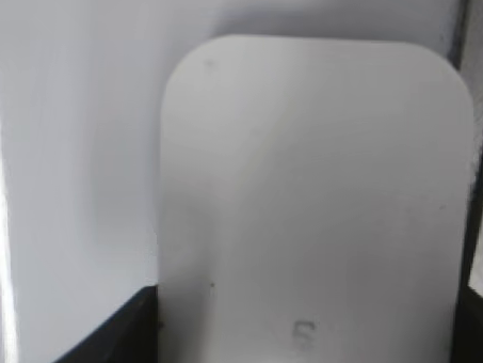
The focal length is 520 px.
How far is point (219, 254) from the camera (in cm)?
10.3
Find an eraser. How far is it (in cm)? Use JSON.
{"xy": [308, 258], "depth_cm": 10.2}
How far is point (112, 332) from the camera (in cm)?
9.3
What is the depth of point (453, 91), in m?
0.098
